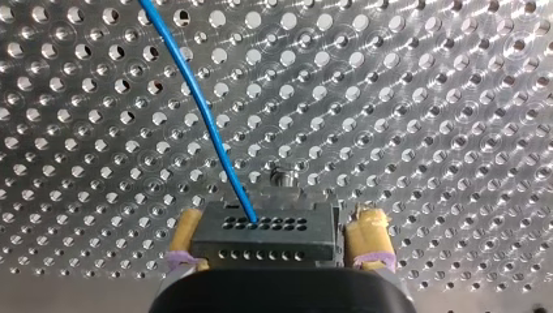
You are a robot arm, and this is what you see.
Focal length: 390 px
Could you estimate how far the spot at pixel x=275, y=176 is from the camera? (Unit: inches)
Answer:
Somewhere near 10.3in.
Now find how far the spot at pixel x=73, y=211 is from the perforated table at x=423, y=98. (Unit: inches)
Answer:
Best guess: 9.8in.
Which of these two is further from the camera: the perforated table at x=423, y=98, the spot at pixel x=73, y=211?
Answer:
The more distant is the spot at pixel x=73, y=211.
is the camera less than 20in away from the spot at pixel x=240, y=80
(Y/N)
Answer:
Y
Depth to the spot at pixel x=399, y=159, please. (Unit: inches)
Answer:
The camera is 10.1in from the spot at pixel x=399, y=159.
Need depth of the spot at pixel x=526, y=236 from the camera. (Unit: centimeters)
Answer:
That's 28.3cm.
